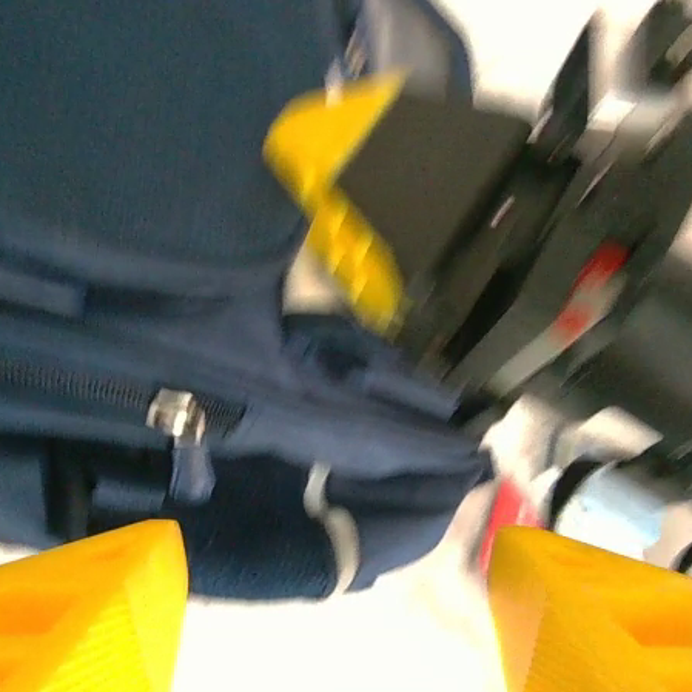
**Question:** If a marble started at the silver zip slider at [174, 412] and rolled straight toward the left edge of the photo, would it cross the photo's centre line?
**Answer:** no

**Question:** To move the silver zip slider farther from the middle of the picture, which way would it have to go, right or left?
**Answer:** left

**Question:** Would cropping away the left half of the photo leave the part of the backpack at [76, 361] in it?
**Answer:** no

